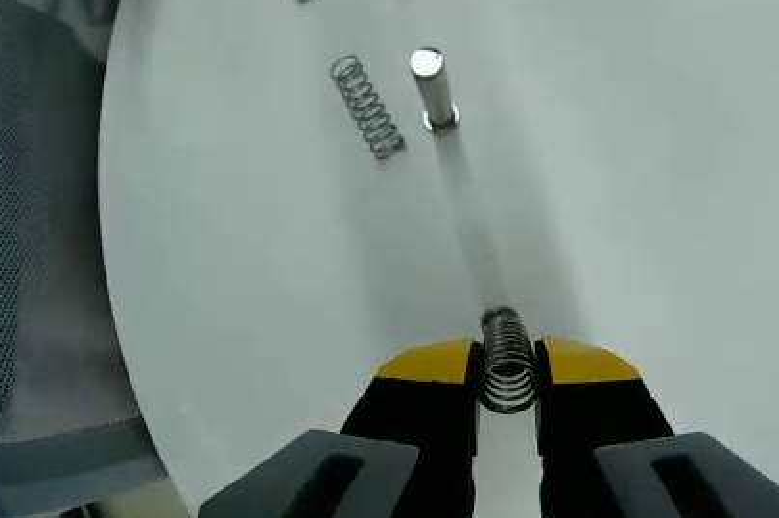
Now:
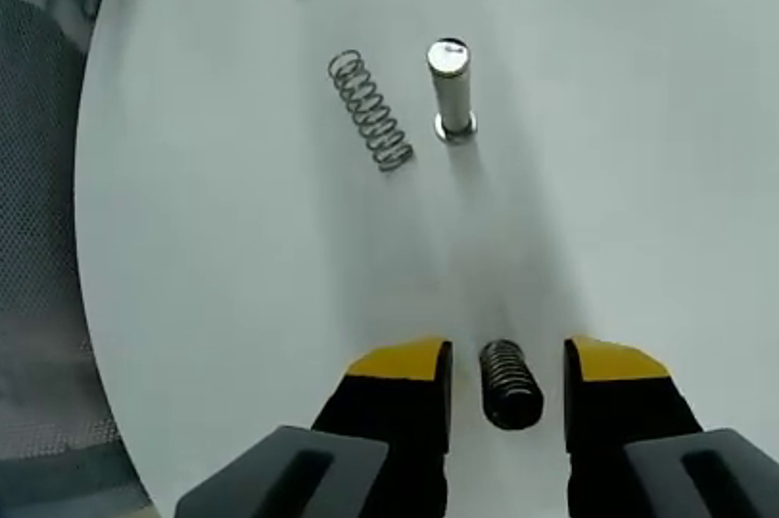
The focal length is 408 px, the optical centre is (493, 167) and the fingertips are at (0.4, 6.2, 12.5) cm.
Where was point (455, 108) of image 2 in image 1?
[438, 104]
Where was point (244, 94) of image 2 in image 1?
[256, 96]
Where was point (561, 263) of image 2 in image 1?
[556, 255]
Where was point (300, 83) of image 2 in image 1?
[304, 86]
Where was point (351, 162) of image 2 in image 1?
[351, 155]
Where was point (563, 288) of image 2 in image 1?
[560, 280]
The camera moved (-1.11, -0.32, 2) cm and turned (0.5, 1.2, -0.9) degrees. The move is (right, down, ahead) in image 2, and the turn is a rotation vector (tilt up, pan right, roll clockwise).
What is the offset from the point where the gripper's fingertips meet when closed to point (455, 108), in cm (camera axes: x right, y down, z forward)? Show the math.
Match in image 1: (438, 104)
Lens distortion: small
Corrected for the turn = (438, 104) rotated by (-0.5, -1.2, 0.9) degrees = (430, 107)
Disparity in x = 430 − 455 = -25 px
Pixels from centre = 430 − 493 = -63 px
Depth = (focal length × move right − pixels from centre × move ahead) ÷ disparity = (408 × (-1.11) − (-63) × 2) ÷ (-25) = (-452.88 − (-126)) ÷ (-25) = -326.88 ÷ (-25) = 13.1 cm
Right of the camera = (x − centre x) × depth ÷ focal length = (455 − 493) × 13.1 ÷ 408 = -1.2 cm
Down from the camera = (y − centre y) × depth ÷ focal length = (108 − 167) × 13.1 ÷ 408 = -1.9 cm
Offset = (right, down, depth) − fingertips = (-1.2, -1.9, 13.1) − (0.4, 6.2, 12.5) = (-1.6, -8.1, 0.6) cm
Between the fingers? no
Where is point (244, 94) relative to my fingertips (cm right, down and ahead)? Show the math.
Match in image 1: (256, 96)
Lens distortion: too large to triangulate
Depth by eye ≈ 16.0 cm
Right of the camera ≈ -11.4 cm
Down from the camera ≈ -3.3 cm
Offset = (right, down, depth) − fingertips = (-11.4, -3.3, 16.0) − (0.4, 6.2, 12.5) = (-11.8, -9.5, 3.5) cm
Between the fingers? no
